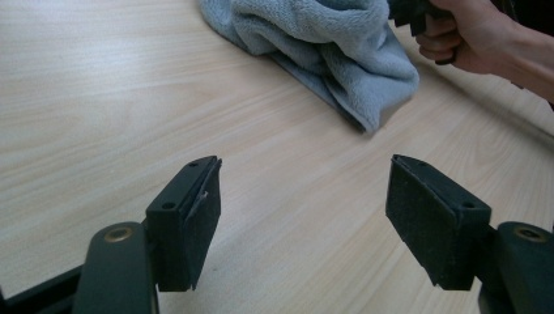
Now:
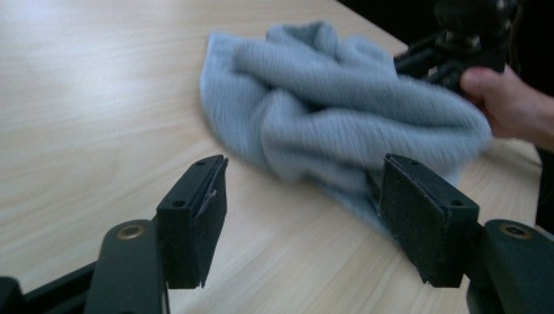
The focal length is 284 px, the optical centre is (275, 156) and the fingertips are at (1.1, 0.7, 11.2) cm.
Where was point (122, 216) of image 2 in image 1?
[134, 166]
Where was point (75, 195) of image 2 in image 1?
[86, 144]
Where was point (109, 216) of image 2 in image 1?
[121, 165]
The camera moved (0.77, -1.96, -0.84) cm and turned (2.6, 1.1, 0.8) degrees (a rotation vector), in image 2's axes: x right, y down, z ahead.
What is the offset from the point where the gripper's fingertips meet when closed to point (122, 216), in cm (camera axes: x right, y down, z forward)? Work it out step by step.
Match in image 1: (134, 166)
Lens distortion: small
Corrected for the turn = (134, 166) rotated by (-2.6, -1.1, -0.8) degrees = (127, 181)
Disparity in y = 181 - 216 = -35 px
Pixels from centre = 181 - 156 = 25 px
Depth = (focal length * move down - pixels from centre * move ahead) / disparity = (284 * (-1.96) - 25 * (-0.84)) / (-35) = (-556.64 - (-21)) / (-35) = -535.64 / (-35) = 15.3 cm
Right of the camera = (x - centre x) * depth / focal length = (122 - 275) * 15.3 / 284 = -8.2 cm
Down from the camera = (y - centre y) * depth / focal length = (216 - 156) * 15.3 / 284 = 3.2 cm
From the fingertips = (right, down, depth) - fingertips = (-8.2, 3.2, 15.3) - (1.1, 0.7, 11.2) = (-9.3, 2.5, 4.1) cm
Between the fingers? no
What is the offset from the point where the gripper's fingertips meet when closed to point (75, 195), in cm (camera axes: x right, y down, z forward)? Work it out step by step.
Match in image 1: (86, 144)
Lens distortion: small
Corrected for the turn = (86, 144) rotated by (-2.6, -1.1, -0.8) degrees = (78, 160)
Disparity in y = 160 - 195 = -35 px
Pixels from centre = 160 - 156 = 4 px
Depth = (focal length * move down - pixels from centre * move ahead) / disparity = (284 * (-1.96) - 4 * (-0.84)) / (-35) = (-556.64 - (-3.36)) / (-35) = -553.28 / (-35) = 15.8 cm
Right of the camera ~ -11.3 cm
Down from the camera ~ 2.2 cm
From the fingertips = (right, down, depth) - fingertips = (-11.3, 2.2, 15.8) - (1.1, 0.7, 11.2) = (-12.4, 1.5, 4.6) cm
Between the fingers? no
